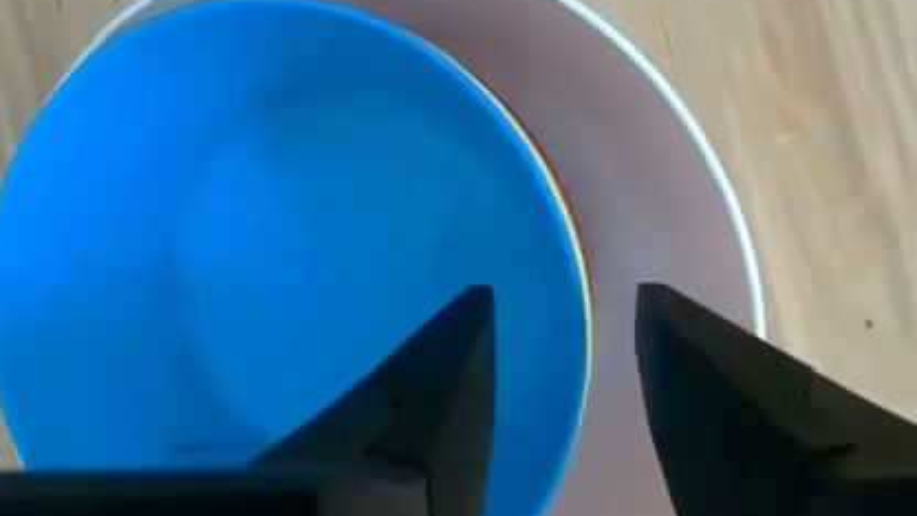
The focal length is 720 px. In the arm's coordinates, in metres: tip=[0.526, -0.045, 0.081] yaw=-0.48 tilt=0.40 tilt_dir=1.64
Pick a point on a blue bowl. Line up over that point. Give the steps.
Blue bowl: pixel (276, 256)
Going straight down, the gripper lands at: (615, 255)
Gap right in the picture ≈ -0.074 m
Gap up in the picture ≈ 0.002 m
Picture right, in the arm's axes = (cos(yaw), sin(yaw)) = (cos(-0.48), sin(-0.48)) = (0.887, -0.462)
Picture up, in the arm's axes = (-sin(yaw), cos(yaw)) = (0.462, 0.887)
Move = gap right × picture right + gap up × picture up = -0.074 × (0.887, -0.462) + 0.002 × (0.462, 0.887) = (-0.065, 0.036) m
New position = tip + move = (0.526, -0.045) + (-0.065, 0.036) = (0.461, -0.009) m
Length of the move = √((-0.065)² + 0.036²) = 0.074 m
Lined up before the move (within 0.02 m)? 0.074 ≥ 0.02, so no
